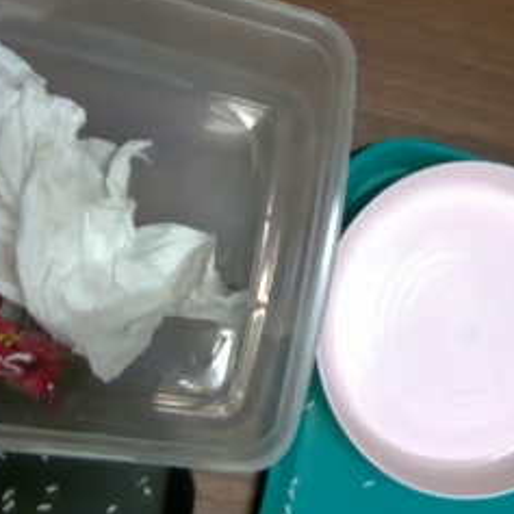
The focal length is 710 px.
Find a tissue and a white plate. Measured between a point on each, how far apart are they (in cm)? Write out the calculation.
Tissue: at (42, 239), depth ≈ 30.0 cm
White plate: at (471, 337), depth ≈ 40.8 cm
Offset in the image plane ≈ 20.7 cm
Depth offset = 40.8 − 30.0 = 10.8 cm
Distance = √(offset in the image plane² + depth offset²) = √(20.7² + 10.8²) = 23.3 cm
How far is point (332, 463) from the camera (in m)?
0.388
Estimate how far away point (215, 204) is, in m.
0.373
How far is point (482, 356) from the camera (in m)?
0.410
